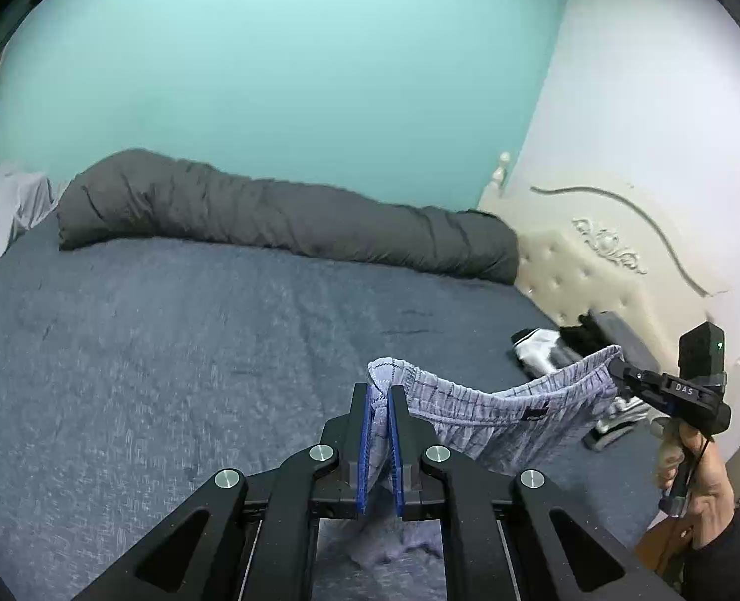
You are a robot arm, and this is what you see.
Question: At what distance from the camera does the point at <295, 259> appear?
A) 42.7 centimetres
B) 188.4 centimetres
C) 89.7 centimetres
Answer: C) 89.7 centimetres

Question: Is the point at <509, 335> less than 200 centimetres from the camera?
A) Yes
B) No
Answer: A) Yes

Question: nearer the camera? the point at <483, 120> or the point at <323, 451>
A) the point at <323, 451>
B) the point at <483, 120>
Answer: A) the point at <323, 451>

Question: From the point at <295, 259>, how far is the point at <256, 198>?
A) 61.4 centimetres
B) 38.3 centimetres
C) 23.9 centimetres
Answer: C) 23.9 centimetres

